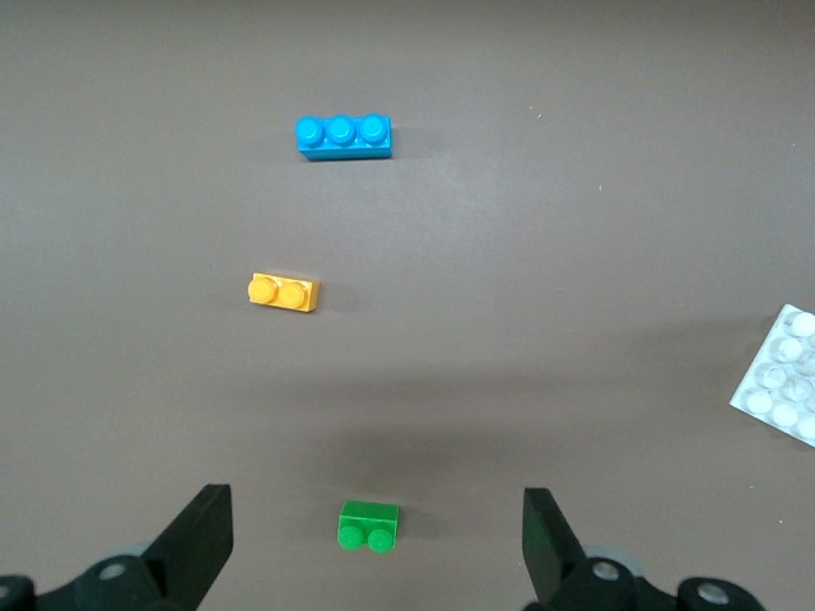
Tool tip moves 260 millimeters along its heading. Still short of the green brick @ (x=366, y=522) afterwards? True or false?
true
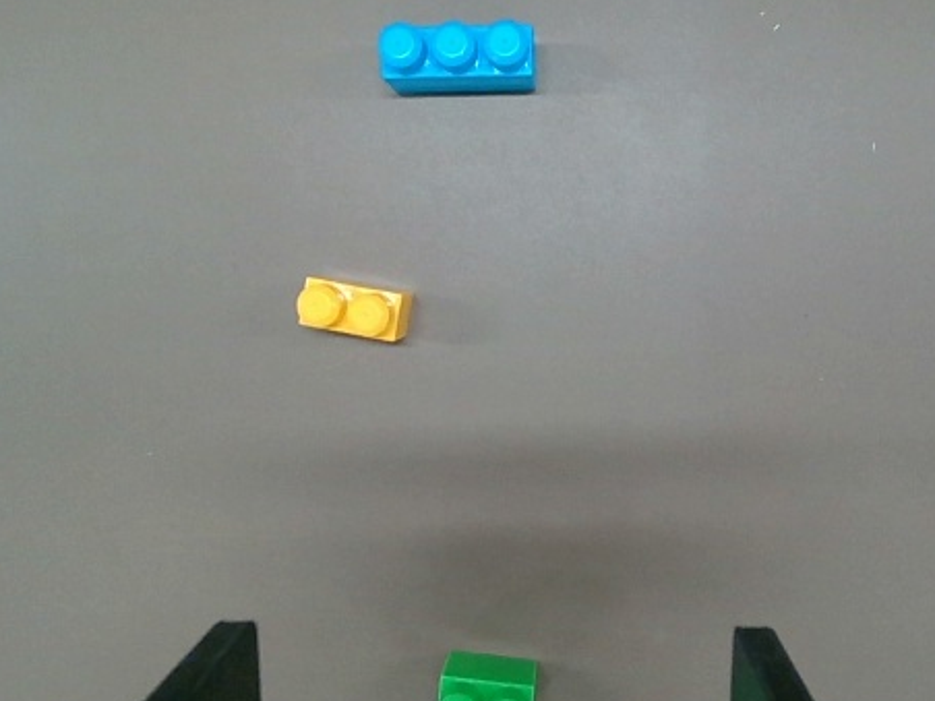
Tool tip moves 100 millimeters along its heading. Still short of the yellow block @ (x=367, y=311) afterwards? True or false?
true
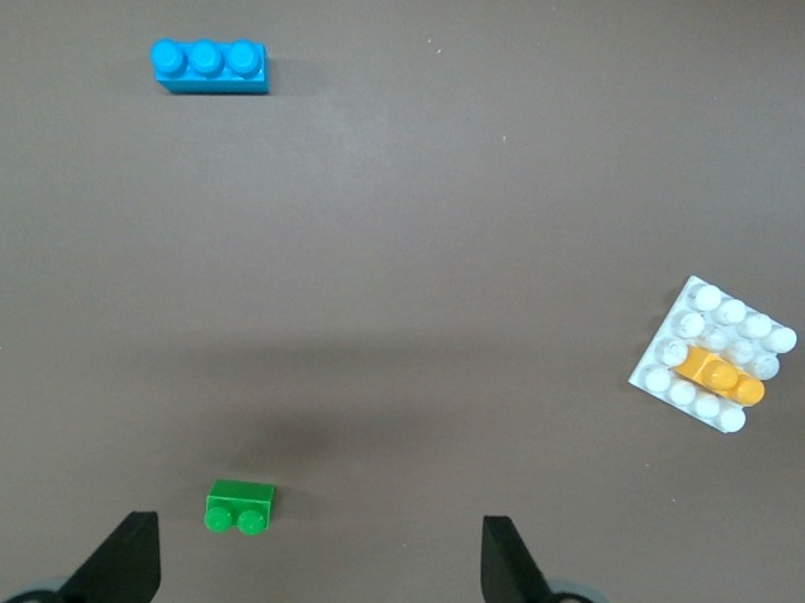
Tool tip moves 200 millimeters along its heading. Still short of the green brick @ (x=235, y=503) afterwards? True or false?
true
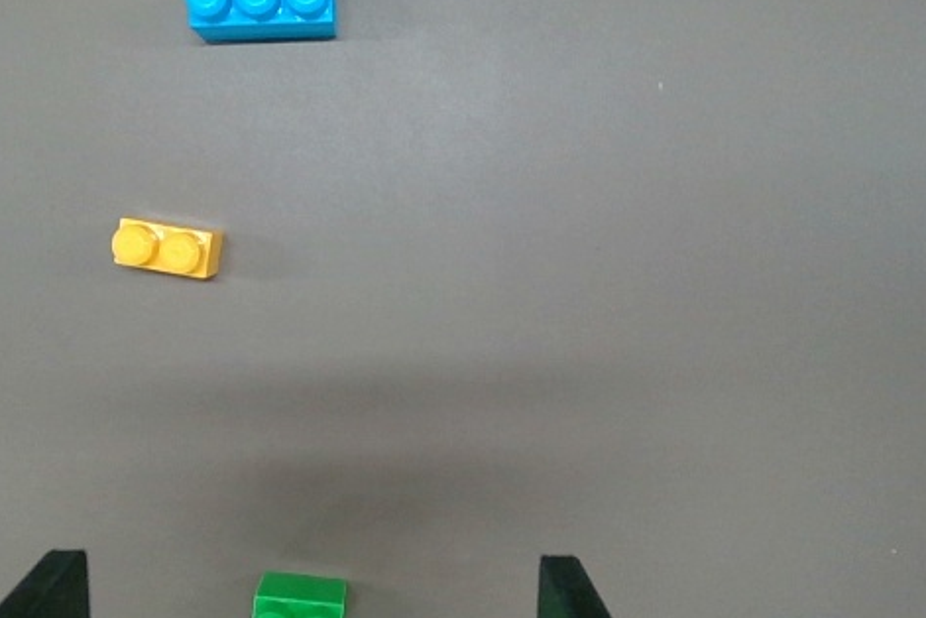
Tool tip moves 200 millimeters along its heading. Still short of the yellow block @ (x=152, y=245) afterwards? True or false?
true
